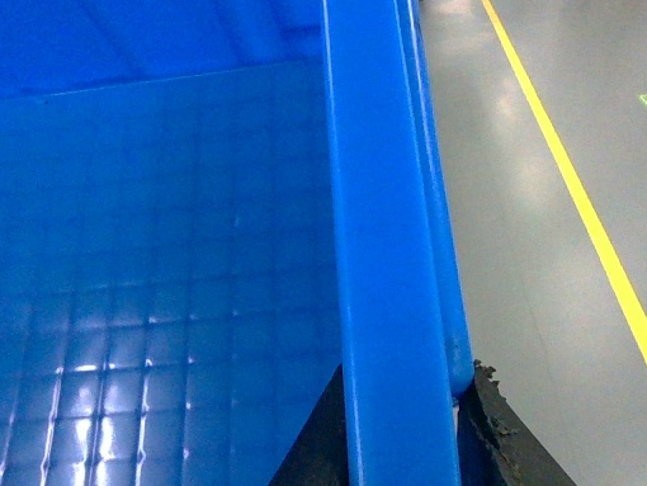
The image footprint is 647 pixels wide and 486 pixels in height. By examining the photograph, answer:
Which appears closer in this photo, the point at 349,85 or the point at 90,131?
the point at 349,85

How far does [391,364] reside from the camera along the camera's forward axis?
7.2cm

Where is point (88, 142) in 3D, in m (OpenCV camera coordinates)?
(-0.132, -0.056, 0.296)

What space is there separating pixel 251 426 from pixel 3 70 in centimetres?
23.8

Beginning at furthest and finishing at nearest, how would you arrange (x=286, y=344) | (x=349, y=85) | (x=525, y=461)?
(x=286, y=344) > (x=349, y=85) > (x=525, y=461)

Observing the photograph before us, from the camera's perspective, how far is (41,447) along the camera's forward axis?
245 millimetres

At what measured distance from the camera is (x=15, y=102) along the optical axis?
310 mm

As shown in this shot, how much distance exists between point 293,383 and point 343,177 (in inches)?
6.66

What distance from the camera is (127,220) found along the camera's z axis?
280 millimetres

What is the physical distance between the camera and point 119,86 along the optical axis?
29.7 cm

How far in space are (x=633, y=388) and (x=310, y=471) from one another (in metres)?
1.393

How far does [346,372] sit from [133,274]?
221 mm

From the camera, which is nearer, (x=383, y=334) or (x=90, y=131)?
(x=383, y=334)

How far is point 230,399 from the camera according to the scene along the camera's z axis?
0.774 ft

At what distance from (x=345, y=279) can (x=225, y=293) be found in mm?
187

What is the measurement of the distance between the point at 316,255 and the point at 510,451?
0.196 m

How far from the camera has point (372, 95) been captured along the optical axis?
0.091 m

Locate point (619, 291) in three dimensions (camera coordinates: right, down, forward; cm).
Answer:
(86.8, 14.1, 142.6)

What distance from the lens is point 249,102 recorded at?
0.942 ft

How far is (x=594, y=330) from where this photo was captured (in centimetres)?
131.5

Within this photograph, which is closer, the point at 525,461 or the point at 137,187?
the point at 525,461

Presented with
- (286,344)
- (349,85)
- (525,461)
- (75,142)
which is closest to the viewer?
(525,461)

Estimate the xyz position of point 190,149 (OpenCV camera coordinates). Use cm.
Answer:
(-7.2, -5.1, 28.6)
